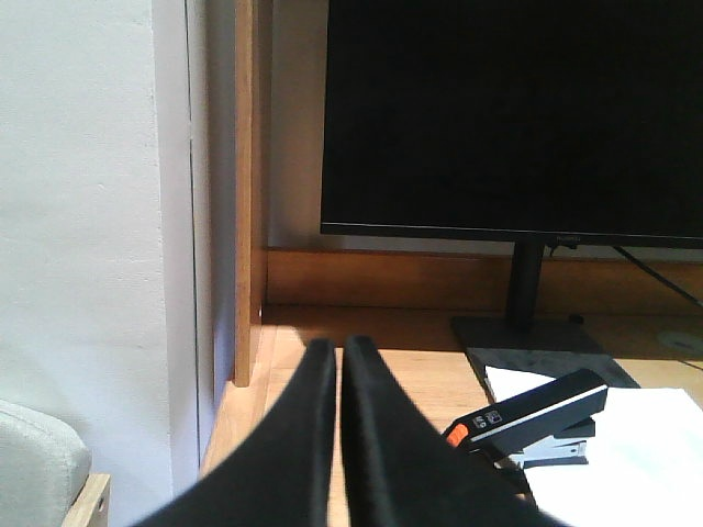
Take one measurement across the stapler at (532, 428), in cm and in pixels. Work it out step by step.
Actual span ≈ 6.2 cm
Endpoints: (519, 394), (546, 463)
Span in the image = √((546 − 519)² + (463 − 394)²) = 74 px
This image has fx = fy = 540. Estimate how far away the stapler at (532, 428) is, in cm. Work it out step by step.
Distance = focal length × actual span / span in the image = 540 × 6.2 / 74 = 45.2 cm
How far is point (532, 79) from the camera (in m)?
0.544
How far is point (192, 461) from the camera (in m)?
0.658
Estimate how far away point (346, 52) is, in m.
0.530
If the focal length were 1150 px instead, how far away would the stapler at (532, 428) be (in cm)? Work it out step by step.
Distance = focal length × actual span / span in the image = 1150 × 6.2 / 74 = 96.4 cm
